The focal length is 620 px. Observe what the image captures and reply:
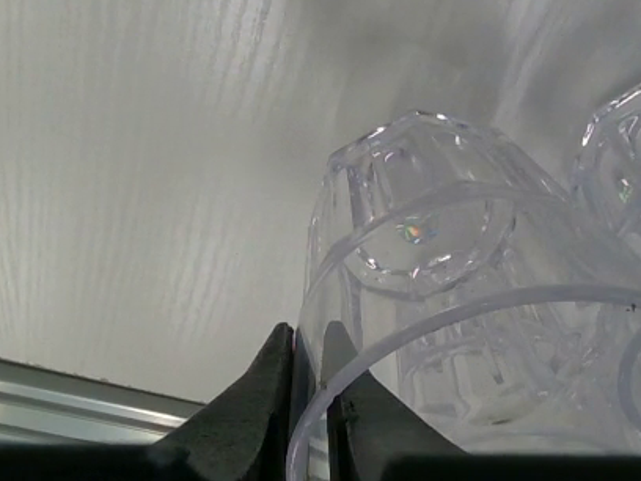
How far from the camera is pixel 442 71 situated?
0.193 meters

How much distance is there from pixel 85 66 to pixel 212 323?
0.120 metres

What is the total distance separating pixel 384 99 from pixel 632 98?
7.8 cm

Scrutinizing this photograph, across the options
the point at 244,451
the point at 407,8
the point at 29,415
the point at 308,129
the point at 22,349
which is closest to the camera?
the point at 244,451

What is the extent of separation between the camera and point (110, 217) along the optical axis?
0.767 feet

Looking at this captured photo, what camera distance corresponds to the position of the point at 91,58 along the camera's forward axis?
0.194 m

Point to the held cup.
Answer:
(475,294)

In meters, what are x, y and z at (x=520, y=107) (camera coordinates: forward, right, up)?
(0.200, 0.065, 0.043)

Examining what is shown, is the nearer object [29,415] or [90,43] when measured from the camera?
[90,43]

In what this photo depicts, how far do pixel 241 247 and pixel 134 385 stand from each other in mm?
109

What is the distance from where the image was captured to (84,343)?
0.281m

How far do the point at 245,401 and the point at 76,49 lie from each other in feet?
0.472

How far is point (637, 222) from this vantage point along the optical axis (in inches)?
9.13

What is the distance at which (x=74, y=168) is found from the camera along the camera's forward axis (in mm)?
220

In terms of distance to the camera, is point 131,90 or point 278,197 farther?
point 278,197

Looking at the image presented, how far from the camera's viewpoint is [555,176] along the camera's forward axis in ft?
0.711

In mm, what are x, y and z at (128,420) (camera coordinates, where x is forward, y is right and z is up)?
(319, -101, -94)

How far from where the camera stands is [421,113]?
0.202 m
